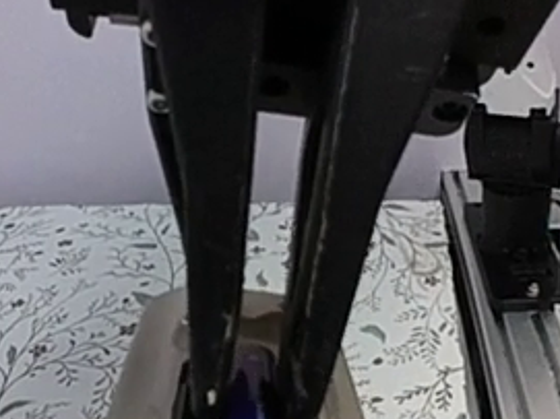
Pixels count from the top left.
Where along the depth axis is the spot at pixel column 482, row 52, counting from the camera in inches? Just the number.

5.6

Find the distance between the spot at pixel column 46, row 345 and the camera. Answer in inches. Just the number.

20.9

How much distance separates the camera from the spot at pixel column 366, row 413 in inches? Just the number.

17.1

Let me know the depth of the spot at pixel column 56, row 393. Answer in inches. Just the number.

18.7

How far does the spot at pixel column 46, row 345 sit from the spot at pixel column 480, row 263 in inches? Just the number.

14.4

What's the depth to the spot at pixel column 480, row 263 in inches? Just the number.

23.2

Give me the depth of the spot at pixel column 232, row 263. Answer in inches. Just the number.

3.8

I want to know how far the spot at pixel column 482, row 120 is from the camera. Answer in inches. Just the number.

20.9

